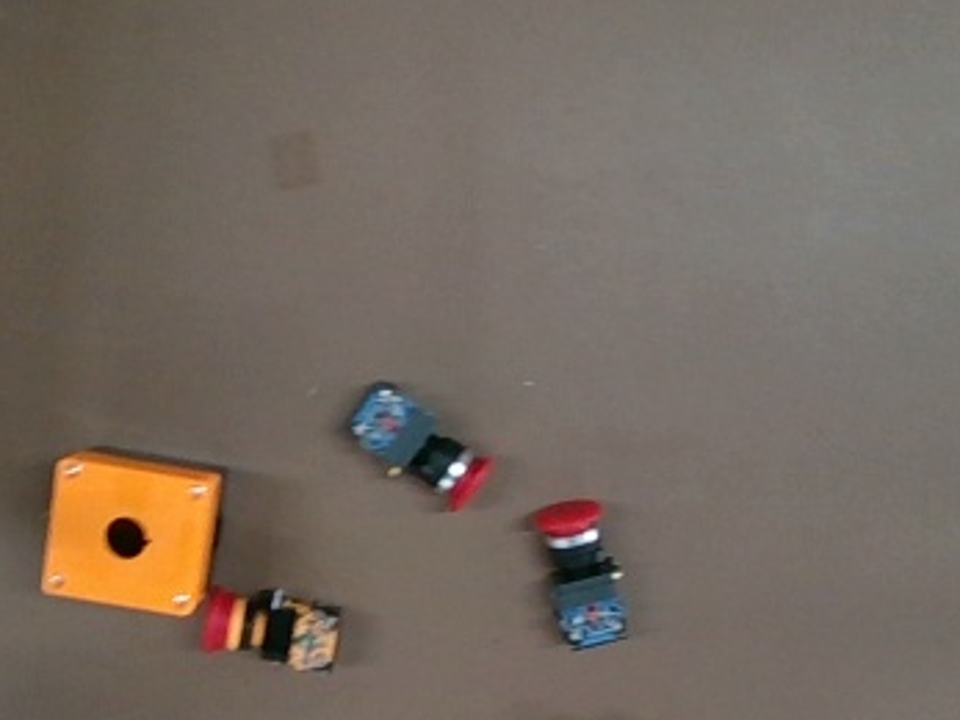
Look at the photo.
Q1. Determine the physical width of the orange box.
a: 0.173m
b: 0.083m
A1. b

